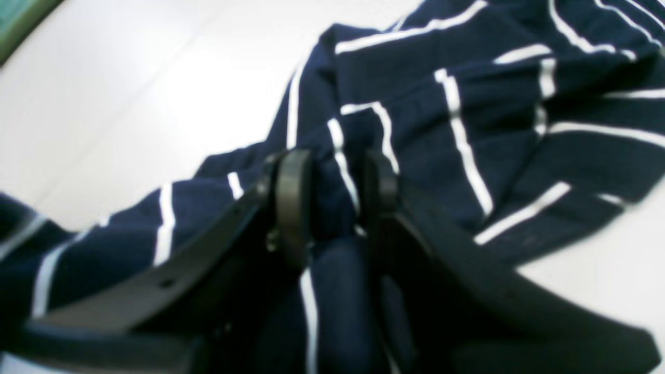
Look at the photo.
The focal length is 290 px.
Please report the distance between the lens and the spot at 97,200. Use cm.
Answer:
about 19.7 cm
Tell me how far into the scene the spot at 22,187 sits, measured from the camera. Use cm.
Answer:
about 21.9 cm
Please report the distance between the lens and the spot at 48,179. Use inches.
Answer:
about 8.5 in
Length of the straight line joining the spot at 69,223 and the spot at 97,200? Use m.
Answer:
about 0.025 m
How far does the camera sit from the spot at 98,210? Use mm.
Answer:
about 195 mm
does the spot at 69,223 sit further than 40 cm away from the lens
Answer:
no
